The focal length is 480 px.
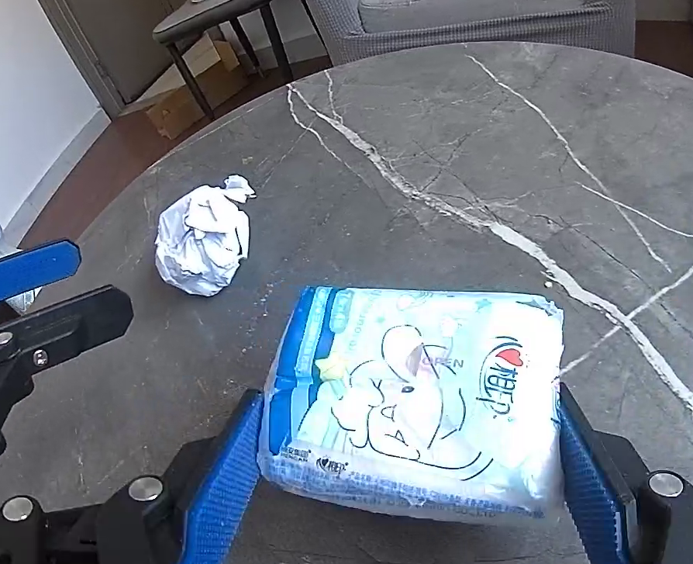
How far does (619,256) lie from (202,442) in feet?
0.48

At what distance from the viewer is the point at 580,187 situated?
0.579 feet

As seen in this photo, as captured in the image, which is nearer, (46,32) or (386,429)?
(386,429)

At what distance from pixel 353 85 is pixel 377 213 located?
0.427 ft

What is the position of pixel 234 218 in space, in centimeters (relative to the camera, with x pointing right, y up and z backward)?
(-4.8, 2.6, -19.7)

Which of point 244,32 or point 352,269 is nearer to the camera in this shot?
point 352,269

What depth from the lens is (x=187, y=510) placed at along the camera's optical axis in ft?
0.24

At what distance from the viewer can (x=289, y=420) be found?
0.11 meters

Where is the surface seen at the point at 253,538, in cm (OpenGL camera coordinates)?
(-3.2, -8.3, -13.7)

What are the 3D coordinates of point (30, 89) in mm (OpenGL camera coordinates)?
(-1476, 842, -1692)

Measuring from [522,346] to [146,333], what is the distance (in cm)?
17.8

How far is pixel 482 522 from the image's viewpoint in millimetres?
93

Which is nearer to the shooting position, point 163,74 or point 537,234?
point 537,234

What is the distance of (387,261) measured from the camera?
0.620 feet

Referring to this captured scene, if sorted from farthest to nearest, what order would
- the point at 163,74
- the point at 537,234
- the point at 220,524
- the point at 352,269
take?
the point at 163,74, the point at 352,269, the point at 537,234, the point at 220,524

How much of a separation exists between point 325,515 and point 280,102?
26.8 centimetres

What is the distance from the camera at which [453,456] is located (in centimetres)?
9.5

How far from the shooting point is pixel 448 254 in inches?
7.10

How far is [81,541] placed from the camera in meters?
0.07

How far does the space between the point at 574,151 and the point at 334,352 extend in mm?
149

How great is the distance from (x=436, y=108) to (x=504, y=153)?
0.06 meters

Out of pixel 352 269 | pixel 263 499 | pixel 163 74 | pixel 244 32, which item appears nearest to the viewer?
pixel 263 499

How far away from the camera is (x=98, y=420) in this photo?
0.19m
